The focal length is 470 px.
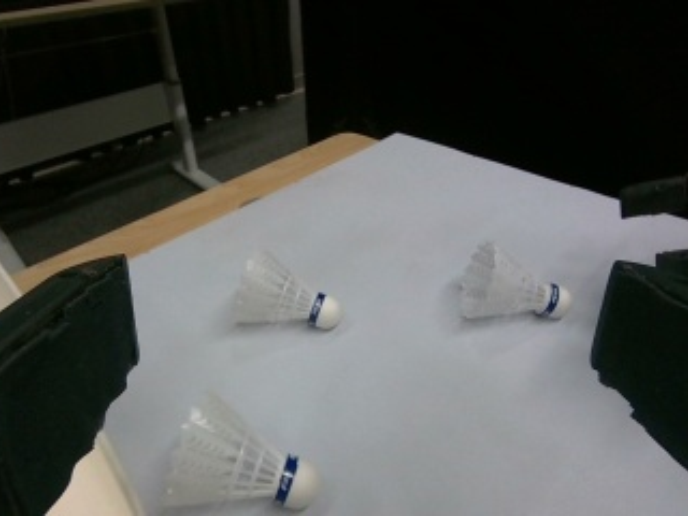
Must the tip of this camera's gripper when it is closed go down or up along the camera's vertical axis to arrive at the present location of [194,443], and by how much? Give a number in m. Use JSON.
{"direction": "down", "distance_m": 0.087}

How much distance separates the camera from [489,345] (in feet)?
1.168

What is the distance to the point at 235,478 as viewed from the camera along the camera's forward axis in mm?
235

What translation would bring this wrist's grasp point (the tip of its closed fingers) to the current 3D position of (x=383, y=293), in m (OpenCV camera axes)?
(0.029, 0.024, 0.289)

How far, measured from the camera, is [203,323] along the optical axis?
37.0cm

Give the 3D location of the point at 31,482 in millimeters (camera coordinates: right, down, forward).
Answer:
(-42, 30, 60)

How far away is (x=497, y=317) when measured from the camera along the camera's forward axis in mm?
381

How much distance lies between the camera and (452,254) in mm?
449

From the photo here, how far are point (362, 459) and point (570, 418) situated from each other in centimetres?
13.8

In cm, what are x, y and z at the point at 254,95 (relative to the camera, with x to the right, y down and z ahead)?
(-51.5, -93.3, 264.8)

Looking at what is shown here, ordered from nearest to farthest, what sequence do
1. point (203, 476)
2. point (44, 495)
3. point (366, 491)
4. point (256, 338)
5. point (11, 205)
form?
point (44, 495)
point (203, 476)
point (366, 491)
point (256, 338)
point (11, 205)

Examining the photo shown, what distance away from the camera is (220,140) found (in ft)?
7.574

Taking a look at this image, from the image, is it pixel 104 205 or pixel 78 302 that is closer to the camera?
pixel 78 302

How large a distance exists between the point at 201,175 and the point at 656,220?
5.585ft

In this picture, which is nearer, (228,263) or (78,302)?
(78,302)

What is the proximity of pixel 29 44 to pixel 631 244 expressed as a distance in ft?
6.360

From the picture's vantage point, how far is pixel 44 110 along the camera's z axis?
5.609 feet

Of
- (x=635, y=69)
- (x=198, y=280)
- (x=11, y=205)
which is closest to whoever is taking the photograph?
(x=198, y=280)

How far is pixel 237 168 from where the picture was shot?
2053mm

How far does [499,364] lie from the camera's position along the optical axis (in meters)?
0.341

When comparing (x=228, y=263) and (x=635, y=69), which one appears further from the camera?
(x=635, y=69)

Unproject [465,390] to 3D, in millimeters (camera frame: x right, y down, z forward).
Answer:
(82, 90, 321)

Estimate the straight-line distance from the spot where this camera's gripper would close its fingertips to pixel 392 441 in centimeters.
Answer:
20.8

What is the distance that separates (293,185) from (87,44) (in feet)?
5.416

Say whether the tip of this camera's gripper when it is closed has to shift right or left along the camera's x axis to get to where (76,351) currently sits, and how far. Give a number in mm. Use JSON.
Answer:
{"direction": "left", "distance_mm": 46}

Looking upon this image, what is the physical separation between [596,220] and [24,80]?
189.7cm

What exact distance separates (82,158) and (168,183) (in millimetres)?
500
